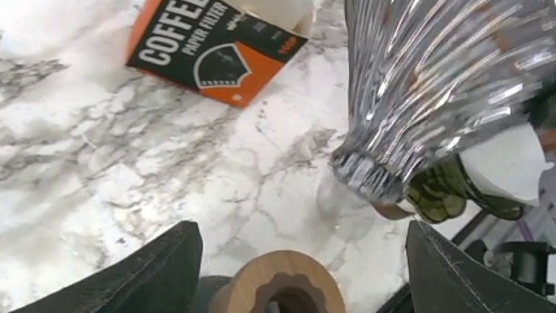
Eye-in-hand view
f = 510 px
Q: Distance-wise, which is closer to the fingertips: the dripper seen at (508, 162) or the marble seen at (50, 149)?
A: dripper
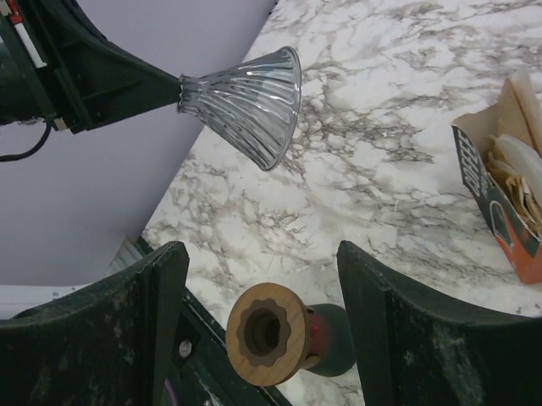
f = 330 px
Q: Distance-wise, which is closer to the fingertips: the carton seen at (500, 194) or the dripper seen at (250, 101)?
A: dripper
